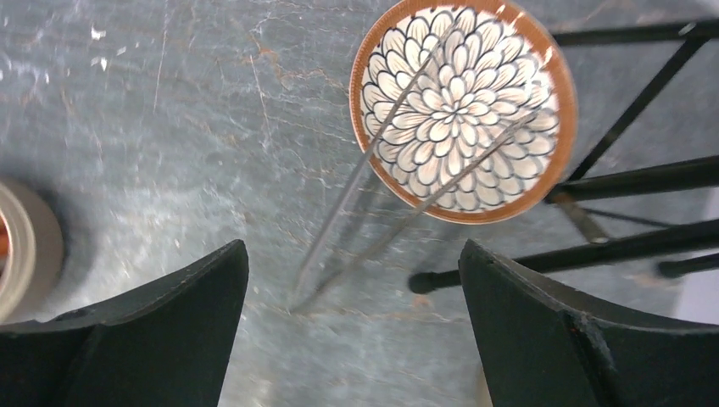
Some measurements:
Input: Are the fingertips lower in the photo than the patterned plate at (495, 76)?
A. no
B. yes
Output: B.
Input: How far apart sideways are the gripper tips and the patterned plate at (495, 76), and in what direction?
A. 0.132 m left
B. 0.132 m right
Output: B.
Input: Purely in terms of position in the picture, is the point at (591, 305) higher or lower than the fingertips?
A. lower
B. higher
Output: A.
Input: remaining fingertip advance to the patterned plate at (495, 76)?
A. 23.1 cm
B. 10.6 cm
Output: A.
